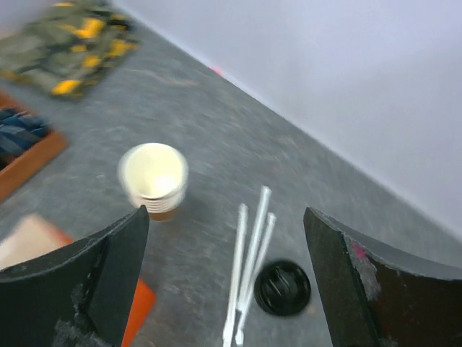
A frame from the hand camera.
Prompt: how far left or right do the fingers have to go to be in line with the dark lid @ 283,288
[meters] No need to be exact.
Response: right by 0.09 meters

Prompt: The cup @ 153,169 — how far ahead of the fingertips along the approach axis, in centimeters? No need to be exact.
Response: about 19 centimeters

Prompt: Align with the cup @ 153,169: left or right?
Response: left

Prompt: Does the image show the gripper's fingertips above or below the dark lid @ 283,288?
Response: above

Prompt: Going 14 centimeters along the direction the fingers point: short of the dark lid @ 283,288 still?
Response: no

